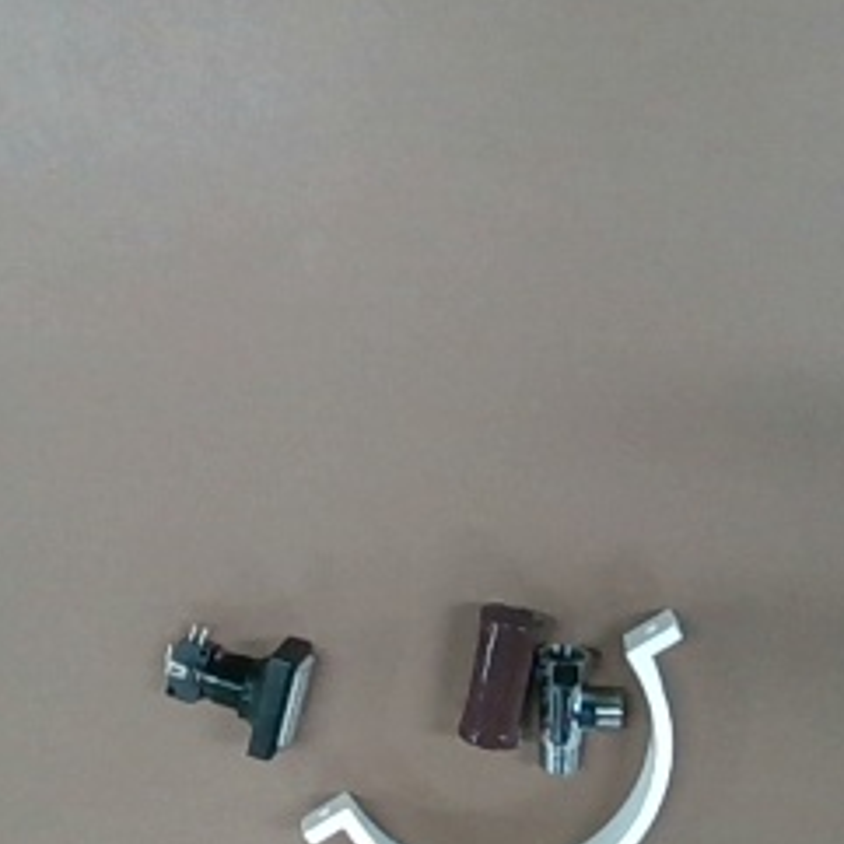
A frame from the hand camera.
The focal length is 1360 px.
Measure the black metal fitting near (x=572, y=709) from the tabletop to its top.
approximately 18 mm
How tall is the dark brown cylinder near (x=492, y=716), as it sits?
approximately 27 mm
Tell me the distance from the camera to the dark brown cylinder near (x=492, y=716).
approximately 612 mm
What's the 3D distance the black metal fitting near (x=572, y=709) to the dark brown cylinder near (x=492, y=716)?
approximately 38 mm
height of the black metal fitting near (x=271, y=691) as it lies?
approximately 27 mm
